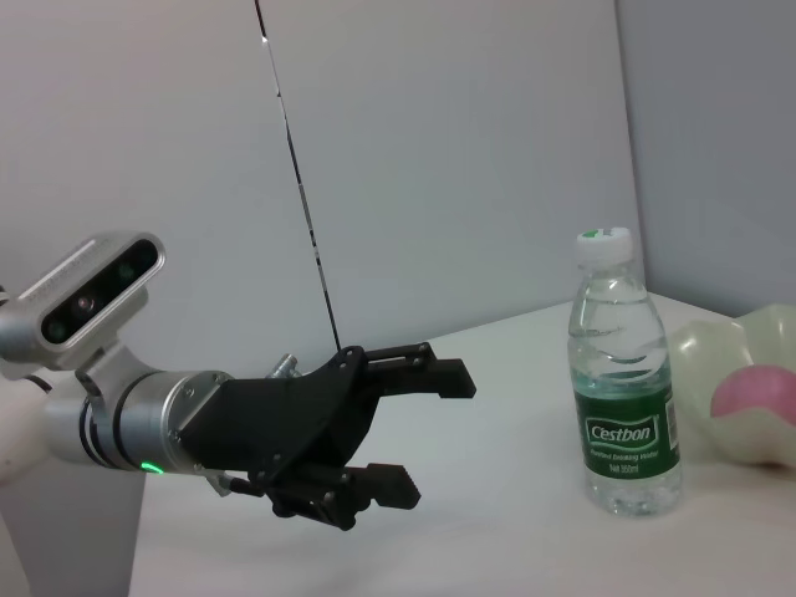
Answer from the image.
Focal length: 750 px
Question: Which one is deeper in the image, the fruit plate or the bottle?
Answer: The fruit plate, it's more distant.

Question: Looking at the picture, what's the actual width of the bottle (m)?
Answer: That'd be about 0.058 m.

Question: What would the bottle measure tip to tip (m)?
Answer: Somewhere around 0.179 m.

